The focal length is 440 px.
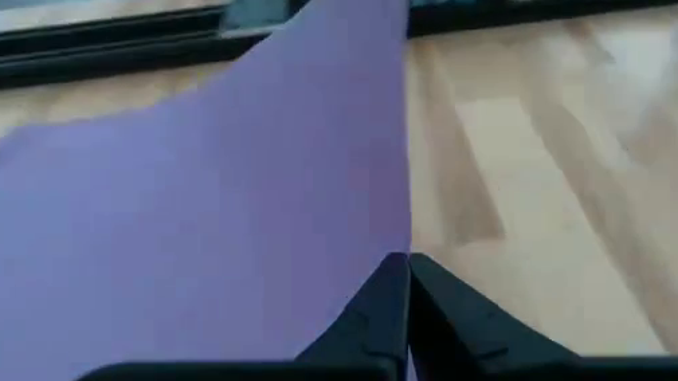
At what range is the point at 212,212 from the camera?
0.734ft

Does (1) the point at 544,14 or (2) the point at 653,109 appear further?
(1) the point at 544,14

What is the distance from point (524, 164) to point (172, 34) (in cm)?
29.4

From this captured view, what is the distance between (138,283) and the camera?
8.25 inches

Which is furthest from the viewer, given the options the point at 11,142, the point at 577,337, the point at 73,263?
the point at 11,142

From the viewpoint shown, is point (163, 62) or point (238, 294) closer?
point (238, 294)

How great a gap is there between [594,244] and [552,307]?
4.3 centimetres

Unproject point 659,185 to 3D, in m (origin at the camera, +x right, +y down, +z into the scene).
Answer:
(0.171, -0.003, 0.217)

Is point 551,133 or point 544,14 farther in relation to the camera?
point 544,14

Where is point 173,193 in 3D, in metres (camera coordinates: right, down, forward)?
(-0.086, 0.002, 0.236)

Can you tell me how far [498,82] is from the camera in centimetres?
29.3

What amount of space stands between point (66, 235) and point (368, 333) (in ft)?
0.737

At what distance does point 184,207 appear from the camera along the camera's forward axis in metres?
0.230

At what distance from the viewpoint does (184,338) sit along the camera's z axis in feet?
0.622

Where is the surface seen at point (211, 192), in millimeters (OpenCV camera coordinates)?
(-65, 1, 230)

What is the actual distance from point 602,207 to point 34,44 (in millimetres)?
448

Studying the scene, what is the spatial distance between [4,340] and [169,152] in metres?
0.115

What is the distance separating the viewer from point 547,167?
9.31 inches

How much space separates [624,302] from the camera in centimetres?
17.9

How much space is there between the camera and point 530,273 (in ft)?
0.638

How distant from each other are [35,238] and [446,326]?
245 millimetres

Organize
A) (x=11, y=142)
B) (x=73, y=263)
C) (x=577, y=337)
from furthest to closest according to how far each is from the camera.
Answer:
(x=11, y=142) > (x=73, y=263) > (x=577, y=337)

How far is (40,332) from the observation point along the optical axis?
7.98 inches
